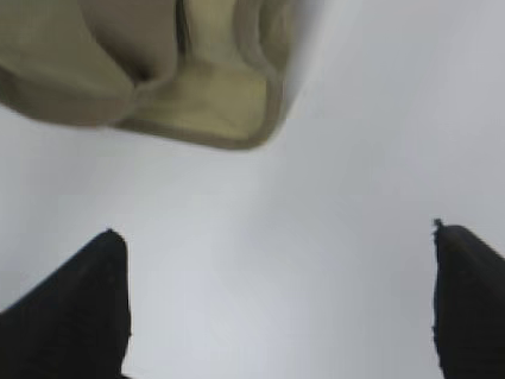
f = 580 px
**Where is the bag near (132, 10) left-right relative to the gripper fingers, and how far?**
0.063 m left

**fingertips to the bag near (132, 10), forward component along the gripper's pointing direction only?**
0.164 m

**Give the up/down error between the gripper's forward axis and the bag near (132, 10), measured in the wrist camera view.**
0.024 m up

